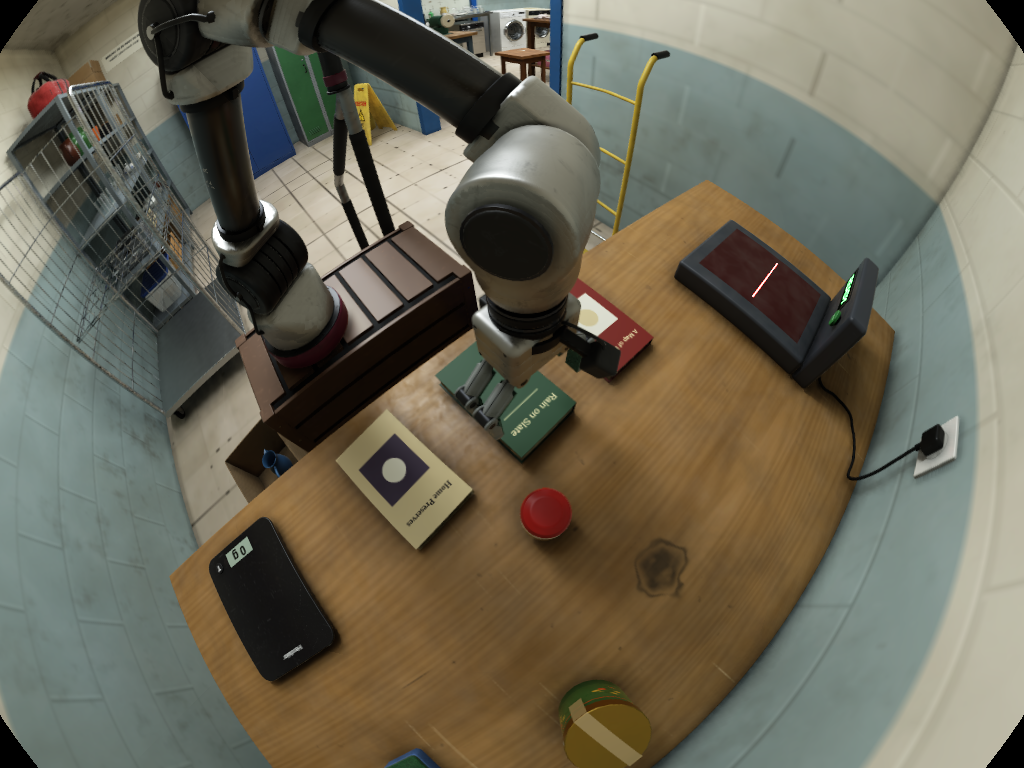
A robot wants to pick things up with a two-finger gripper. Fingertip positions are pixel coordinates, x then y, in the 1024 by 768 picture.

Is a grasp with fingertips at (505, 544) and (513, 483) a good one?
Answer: No

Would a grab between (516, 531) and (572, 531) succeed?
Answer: Yes

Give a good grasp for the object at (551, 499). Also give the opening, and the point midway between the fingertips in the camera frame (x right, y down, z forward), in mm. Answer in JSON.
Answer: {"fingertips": [[513, 503], [575, 526]], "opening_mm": 83, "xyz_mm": [40, 163, 435]}

